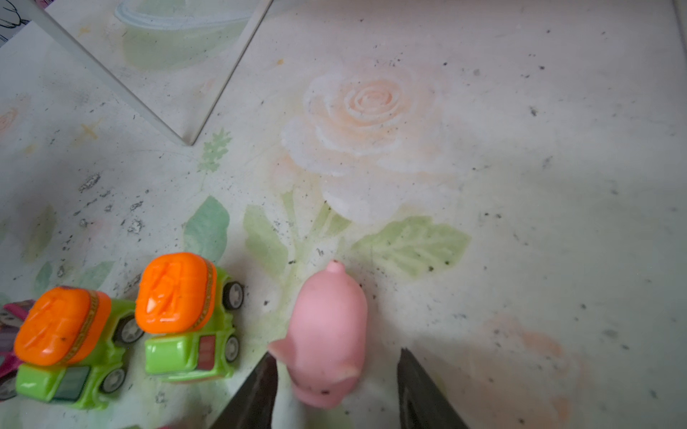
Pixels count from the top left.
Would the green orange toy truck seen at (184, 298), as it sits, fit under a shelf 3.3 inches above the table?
yep
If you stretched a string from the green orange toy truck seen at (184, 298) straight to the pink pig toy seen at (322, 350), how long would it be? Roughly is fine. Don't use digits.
two inches
